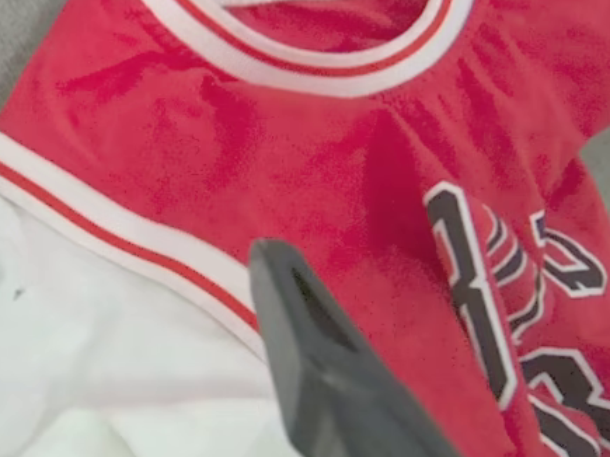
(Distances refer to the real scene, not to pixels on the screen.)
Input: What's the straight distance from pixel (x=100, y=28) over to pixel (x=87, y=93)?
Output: Measured point to point, pixel (x=100, y=28) and pixel (x=87, y=93) are 22 millimeters apart.
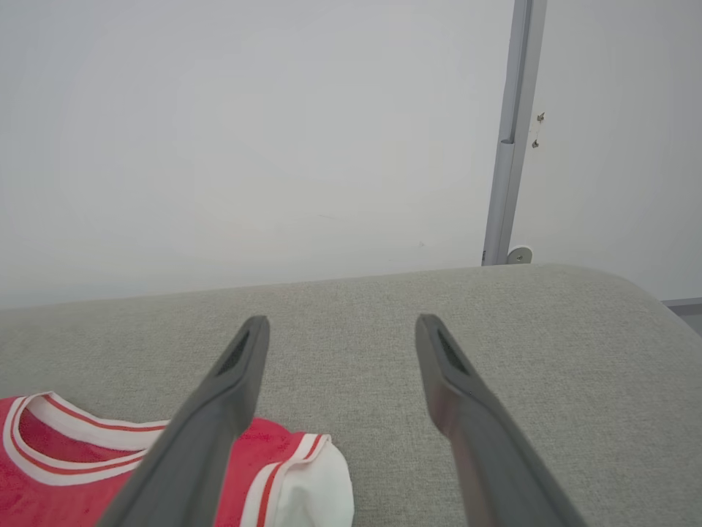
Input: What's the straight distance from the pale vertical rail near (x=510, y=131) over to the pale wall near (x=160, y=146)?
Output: Measured point to point, the pale vertical rail near (x=510, y=131) and the pale wall near (x=160, y=146) are 508 millimeters apart.
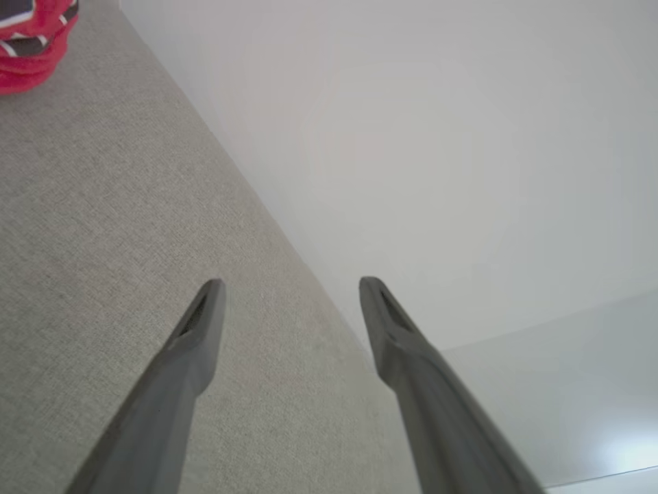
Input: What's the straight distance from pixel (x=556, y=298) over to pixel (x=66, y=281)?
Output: Measured point to point, pixel (x=556, y=298) and pixel (x=66, y=281) are 841 millimeters apart.
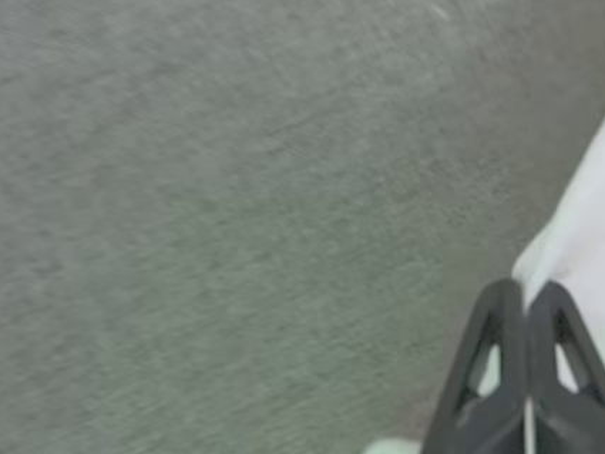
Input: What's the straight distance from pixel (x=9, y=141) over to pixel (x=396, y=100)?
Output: Measured point to point, pixel (x=9, y=141) and pixel (x=396, y=100) are 77 millimeters apart.
